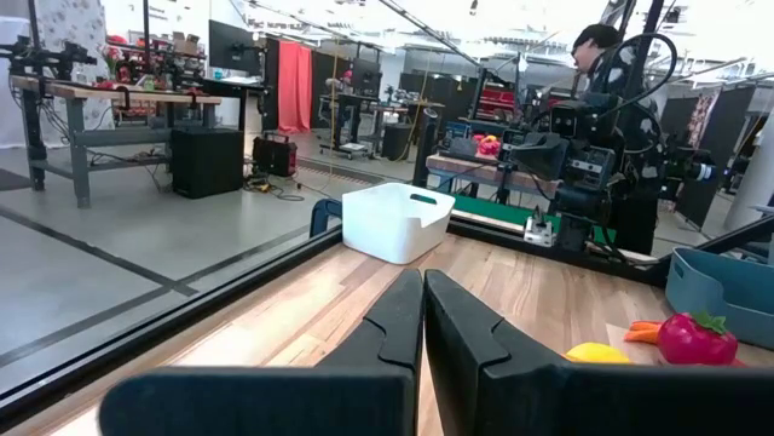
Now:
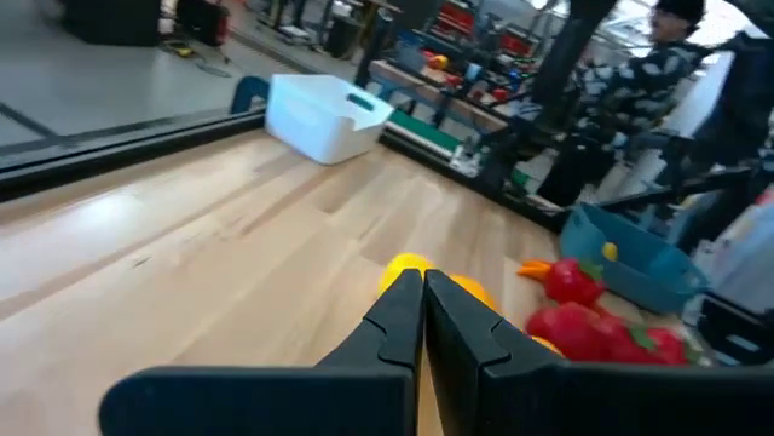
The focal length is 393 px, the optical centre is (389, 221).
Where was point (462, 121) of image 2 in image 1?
[527, 191]
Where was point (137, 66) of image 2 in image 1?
[228, 208]
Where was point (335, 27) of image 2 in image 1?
[387, 134]
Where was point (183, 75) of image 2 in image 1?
[265, 208]
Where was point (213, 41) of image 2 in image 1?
[287, 173]
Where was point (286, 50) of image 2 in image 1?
[348, 164]
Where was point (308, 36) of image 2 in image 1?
[366, 148]
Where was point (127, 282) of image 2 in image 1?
hidden
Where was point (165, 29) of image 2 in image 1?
[247, 173]
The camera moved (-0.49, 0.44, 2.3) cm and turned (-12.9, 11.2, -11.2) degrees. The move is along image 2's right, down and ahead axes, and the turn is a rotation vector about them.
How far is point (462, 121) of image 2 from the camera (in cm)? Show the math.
Same point in image 1: (527, 191)
Lens distortion: small
With the camera's turn undone = (527, 191) rotated by (12.9, -11.2, 11.2) degrees = (460, 123)
Shift in x = 460 - 462 = -2 px, too small to triangulate
Depth ~ 172.1 cm
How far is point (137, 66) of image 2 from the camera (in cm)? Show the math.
Same point in image 1: (228, 208)
Lens distortion: small
With the camera's turn undone = (228, 208) rotated by (12.9, -11.2, 11.2) degrees = (135, 66)
Shift in x = 135 - 137 = -2 px, too small to triangulate
Depth ~ 288.0 cm
